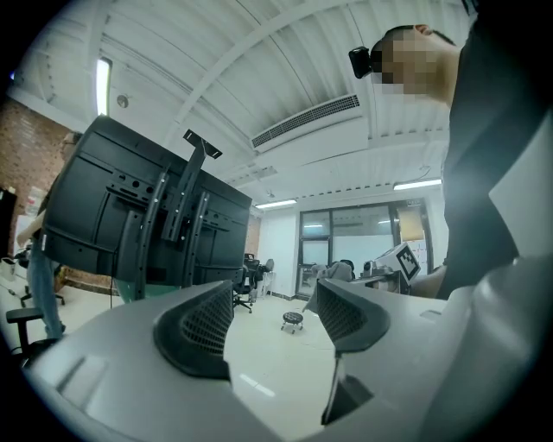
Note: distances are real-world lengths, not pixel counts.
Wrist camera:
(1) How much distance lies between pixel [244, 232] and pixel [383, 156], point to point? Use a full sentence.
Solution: The direct distance between pixel [244, 232] and pixel [383, 156] works out to 8.6ft.
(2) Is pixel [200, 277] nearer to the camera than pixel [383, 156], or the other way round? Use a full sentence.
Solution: Comparing how far pixel [383, 156] and pixel [200, 277] are from the camera, the nearer is pixel [200, 277].
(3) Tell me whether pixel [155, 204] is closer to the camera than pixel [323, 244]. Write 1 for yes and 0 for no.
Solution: 1
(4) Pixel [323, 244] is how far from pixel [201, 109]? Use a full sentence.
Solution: The real-world distance between pixel [201, 109] and pixel [323, 244] is approximately 13.1ft.
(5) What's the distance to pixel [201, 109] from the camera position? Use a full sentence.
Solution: The distance from the camera to pixel [201, 109] is 4.4ft.
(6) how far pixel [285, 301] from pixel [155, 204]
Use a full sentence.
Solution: Pixel [155, 204] lies at a distance from pixel [285, 301] of about 12.1ft.
